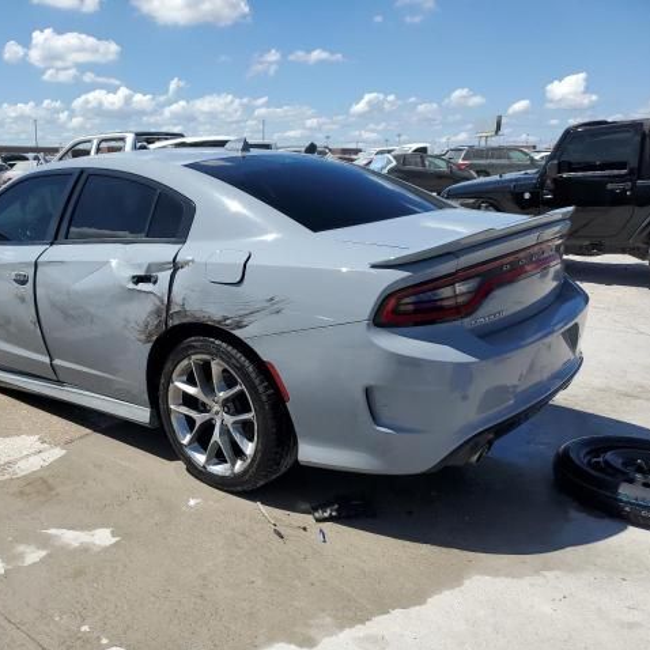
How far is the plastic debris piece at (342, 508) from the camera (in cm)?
315.8
